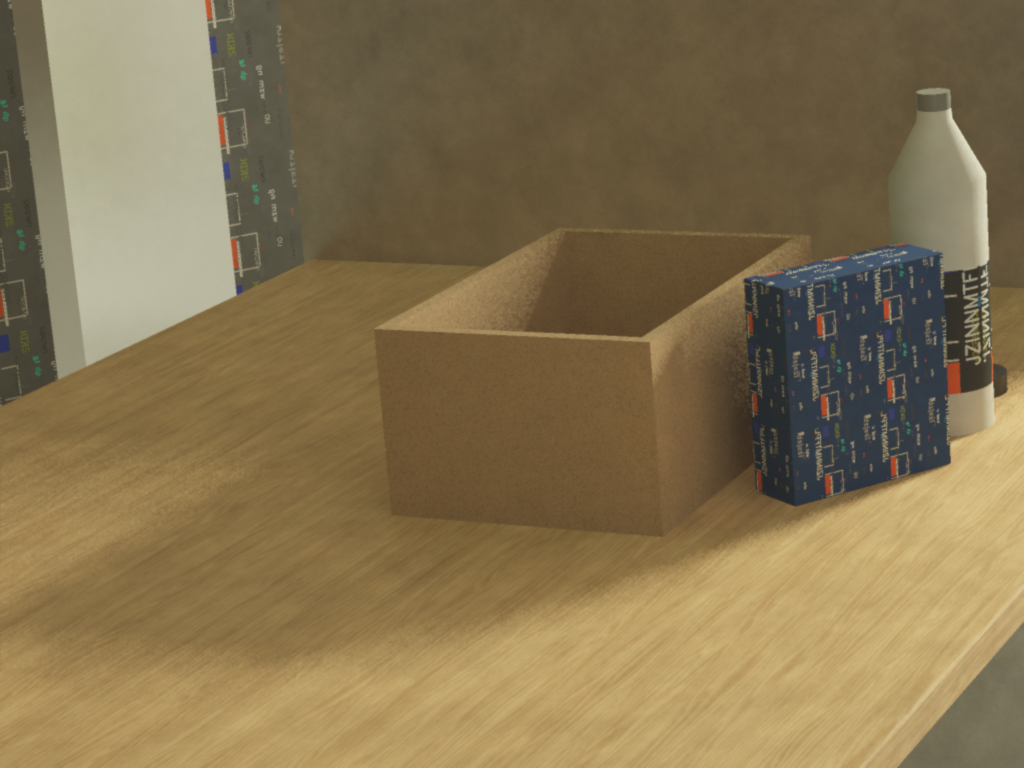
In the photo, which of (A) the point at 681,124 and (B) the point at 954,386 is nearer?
(B) the point at 954,386

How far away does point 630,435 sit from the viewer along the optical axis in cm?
245.0

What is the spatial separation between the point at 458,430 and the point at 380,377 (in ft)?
0.277

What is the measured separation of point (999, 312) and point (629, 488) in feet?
2.487

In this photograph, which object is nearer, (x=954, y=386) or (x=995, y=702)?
(x=954, y=386)

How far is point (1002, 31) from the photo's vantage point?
10.167 ft

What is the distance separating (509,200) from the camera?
3.424m

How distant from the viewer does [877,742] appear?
2.009 m

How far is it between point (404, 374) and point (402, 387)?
0.040 feet

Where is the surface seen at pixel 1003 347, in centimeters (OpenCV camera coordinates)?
(49.4, -3.7, 294.7)

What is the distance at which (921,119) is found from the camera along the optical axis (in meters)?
2.628

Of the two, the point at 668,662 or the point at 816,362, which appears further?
the point at 816,362

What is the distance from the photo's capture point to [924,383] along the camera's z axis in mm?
2559

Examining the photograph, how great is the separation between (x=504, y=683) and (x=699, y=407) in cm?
43.8

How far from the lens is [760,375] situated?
251.6 centimetres

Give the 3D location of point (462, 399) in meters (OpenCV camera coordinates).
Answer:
(-0.042, 0.013, 2.512)

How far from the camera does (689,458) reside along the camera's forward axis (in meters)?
2.506
